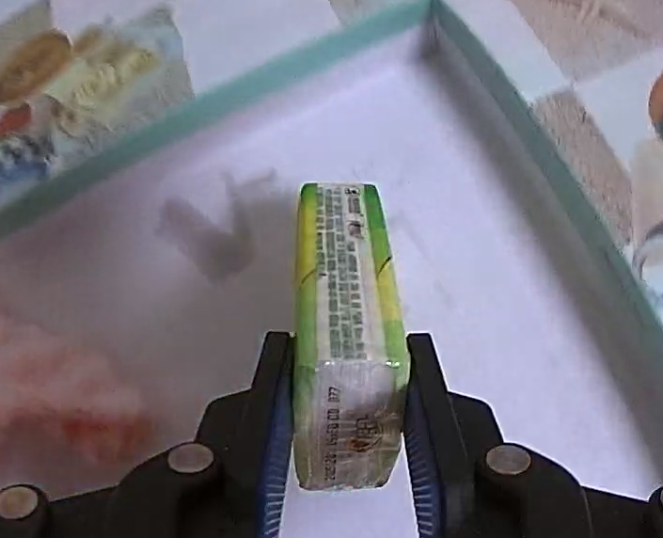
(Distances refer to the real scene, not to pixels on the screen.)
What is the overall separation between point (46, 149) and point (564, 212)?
21.6 cm

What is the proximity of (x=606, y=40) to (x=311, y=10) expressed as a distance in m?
0.122

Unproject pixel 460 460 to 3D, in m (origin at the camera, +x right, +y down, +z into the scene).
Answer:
(0.019, 0.030, 0.083)

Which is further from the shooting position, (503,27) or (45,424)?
(503,27)

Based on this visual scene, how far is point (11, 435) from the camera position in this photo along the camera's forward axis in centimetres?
16.1

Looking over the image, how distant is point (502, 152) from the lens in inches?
7.26

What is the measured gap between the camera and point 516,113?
0.169 metres

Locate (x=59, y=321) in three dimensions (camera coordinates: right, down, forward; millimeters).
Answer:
(-105, 23, 207)

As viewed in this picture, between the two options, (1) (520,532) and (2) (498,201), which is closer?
(1) (520,532)

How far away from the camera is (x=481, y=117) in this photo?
19.1 cm

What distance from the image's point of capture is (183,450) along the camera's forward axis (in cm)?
8.3

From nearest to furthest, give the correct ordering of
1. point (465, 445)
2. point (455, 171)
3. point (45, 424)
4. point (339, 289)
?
point (465, 445), point (339, 289), point (45, 424), point (455, 171)

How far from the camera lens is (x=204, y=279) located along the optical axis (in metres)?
0.199

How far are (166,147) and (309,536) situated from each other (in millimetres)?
143

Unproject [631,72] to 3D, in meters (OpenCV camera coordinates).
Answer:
(0.114, -0.071, 0.187)

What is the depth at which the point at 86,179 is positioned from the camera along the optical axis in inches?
7.98

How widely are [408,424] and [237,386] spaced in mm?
91

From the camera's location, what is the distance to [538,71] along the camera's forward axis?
19.6 centimetres

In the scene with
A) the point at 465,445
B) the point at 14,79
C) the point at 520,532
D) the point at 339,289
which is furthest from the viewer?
the point at 14,79

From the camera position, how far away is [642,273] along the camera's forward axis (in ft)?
0.555

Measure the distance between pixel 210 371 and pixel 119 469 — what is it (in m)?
0.047

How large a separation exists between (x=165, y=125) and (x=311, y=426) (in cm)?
13.0

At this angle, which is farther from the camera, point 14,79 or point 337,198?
point 14,79
